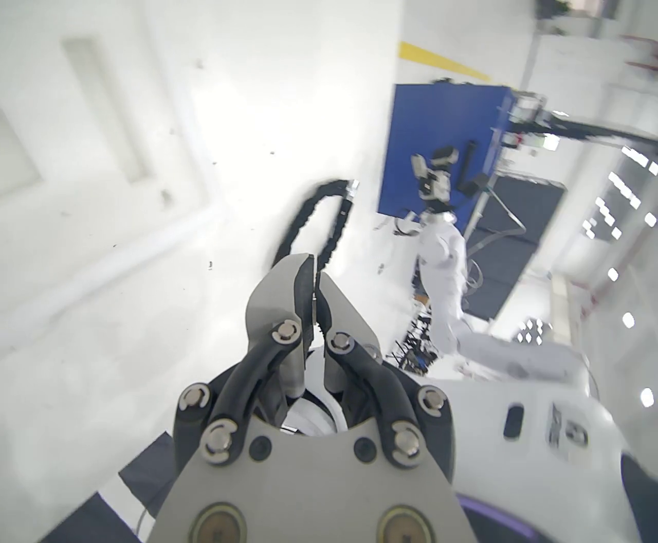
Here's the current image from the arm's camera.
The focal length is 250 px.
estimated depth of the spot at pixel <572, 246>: 489.9 cm
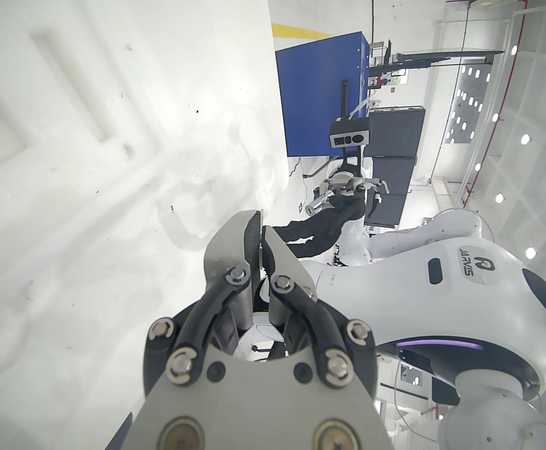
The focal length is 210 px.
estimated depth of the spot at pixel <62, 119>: 18.1 cm
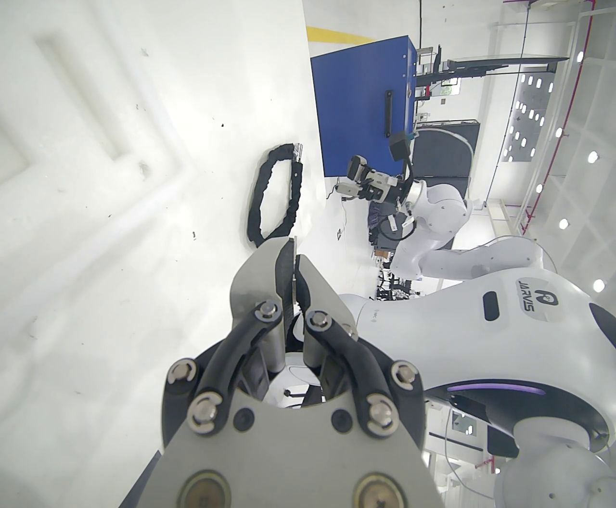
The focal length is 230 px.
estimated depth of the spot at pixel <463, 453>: 406.7 cm
